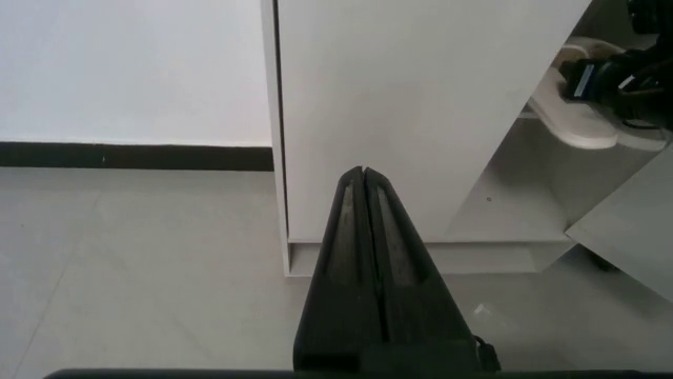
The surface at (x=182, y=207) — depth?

I'd say 656 millimeters.

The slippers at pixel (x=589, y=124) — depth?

I'd say 346 millimeters.

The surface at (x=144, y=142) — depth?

I'd say 658 millimeters.

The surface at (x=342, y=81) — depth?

I'd say 291 millimeters.

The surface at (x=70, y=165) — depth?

I'd say 680 millimeters.

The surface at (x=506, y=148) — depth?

I'd say 619 millimeters.

